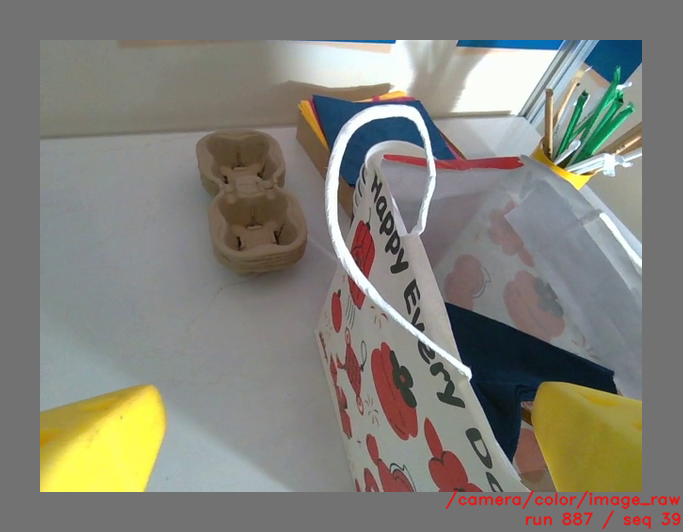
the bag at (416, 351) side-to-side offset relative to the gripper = 35mm to the right
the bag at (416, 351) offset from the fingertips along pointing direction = 77mm
